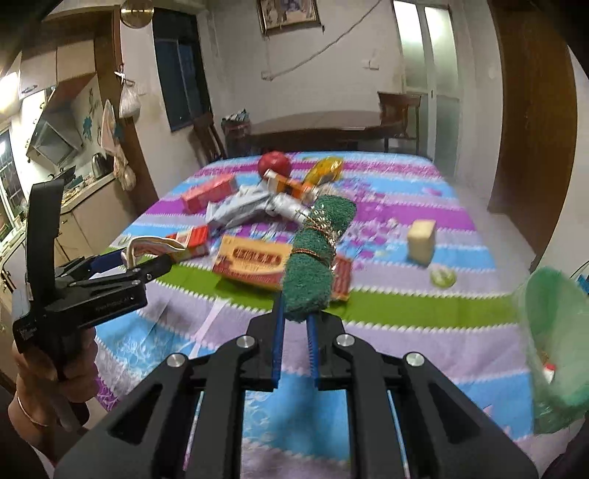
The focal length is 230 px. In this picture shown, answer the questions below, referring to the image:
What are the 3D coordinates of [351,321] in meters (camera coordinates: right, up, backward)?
(0.055, -0.077, -0.213)

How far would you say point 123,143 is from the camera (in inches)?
43.50

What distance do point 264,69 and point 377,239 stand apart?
7.673 ft

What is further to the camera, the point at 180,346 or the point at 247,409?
the point at 180,346

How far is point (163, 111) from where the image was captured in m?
1.307

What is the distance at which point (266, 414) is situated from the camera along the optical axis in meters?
0.148

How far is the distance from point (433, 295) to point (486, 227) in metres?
1.725

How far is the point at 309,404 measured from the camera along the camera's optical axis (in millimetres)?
153

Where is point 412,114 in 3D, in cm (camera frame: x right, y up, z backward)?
(106.0, 118.3, -159.6)

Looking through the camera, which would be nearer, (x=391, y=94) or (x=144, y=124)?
(x=144, y=124)

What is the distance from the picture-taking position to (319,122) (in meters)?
1.220

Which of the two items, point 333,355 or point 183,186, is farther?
point 183,186

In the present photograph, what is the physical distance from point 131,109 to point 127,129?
0.515ft

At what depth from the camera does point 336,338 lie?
8.1cm

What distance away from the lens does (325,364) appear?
7.1cm

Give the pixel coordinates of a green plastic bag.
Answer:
[552, 343]

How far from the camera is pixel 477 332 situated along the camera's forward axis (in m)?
0.164

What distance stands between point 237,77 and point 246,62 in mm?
202
